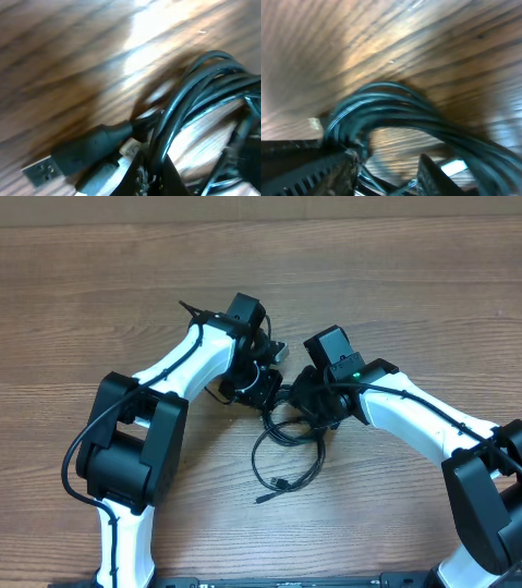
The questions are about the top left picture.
### How far off is the USB plug at column 42, row 171 from whoever took this picture (centimetres)? A rough figure will do.
8 centimetres

